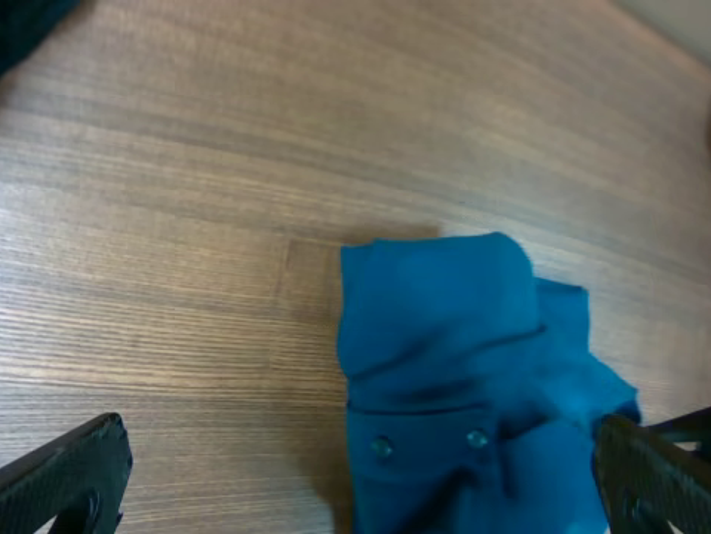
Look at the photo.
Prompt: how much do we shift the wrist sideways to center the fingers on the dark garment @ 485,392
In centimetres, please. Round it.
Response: Roughly 7 cm to the right.

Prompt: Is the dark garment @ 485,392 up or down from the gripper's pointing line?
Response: It's down.

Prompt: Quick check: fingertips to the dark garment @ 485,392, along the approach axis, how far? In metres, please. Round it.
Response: Approximately 0.15 m.

